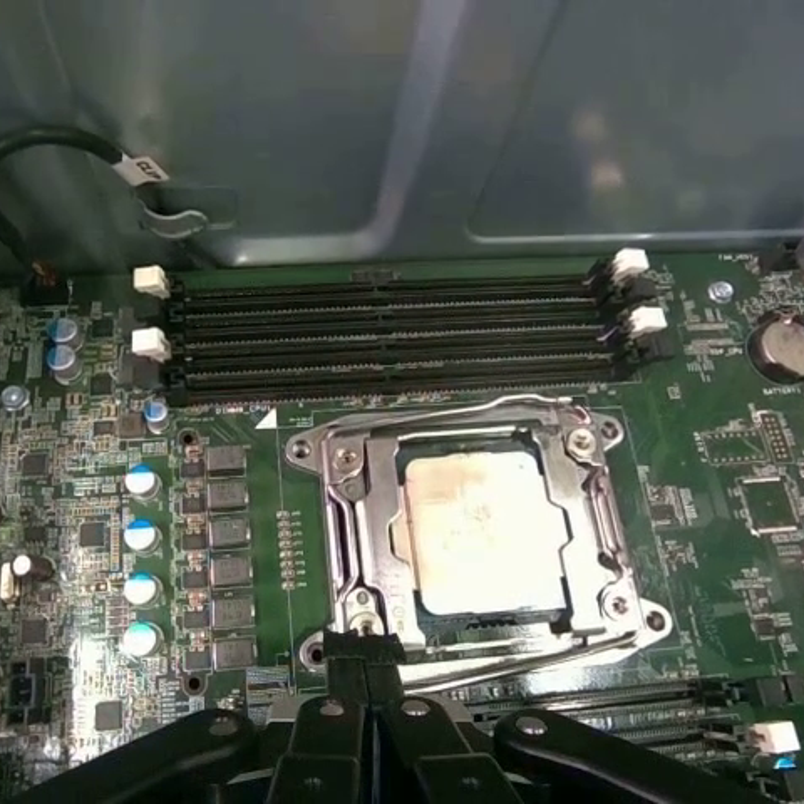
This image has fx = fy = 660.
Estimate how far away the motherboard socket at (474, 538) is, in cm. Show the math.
Actual size: about 8.4 cm
Edge pixels: (329, 556), (618, 522)
Size in the image = sqrt((618 - 329)^2 + (556 - 522)^2) = 291 px
Distance = focal length * actual size / size in the image = 660 * 8.4 / 291 = 19.1 cm
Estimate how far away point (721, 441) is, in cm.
20.7
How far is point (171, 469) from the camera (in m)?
0.19
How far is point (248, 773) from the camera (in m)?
0.11
